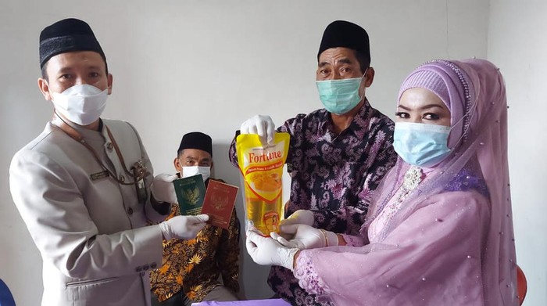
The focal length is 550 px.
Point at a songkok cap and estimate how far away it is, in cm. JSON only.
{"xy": [67, 39], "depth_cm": 145.4}
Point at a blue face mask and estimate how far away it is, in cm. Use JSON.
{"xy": [421, 143], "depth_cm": 137.2}
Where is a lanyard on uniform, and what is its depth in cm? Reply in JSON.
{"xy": [135, 168], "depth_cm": 163.5}
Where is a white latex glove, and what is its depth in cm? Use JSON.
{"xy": [305, 237], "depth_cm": 150.4}
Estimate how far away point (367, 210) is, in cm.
160.5
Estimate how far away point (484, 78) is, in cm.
137.8
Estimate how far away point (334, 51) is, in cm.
167.8
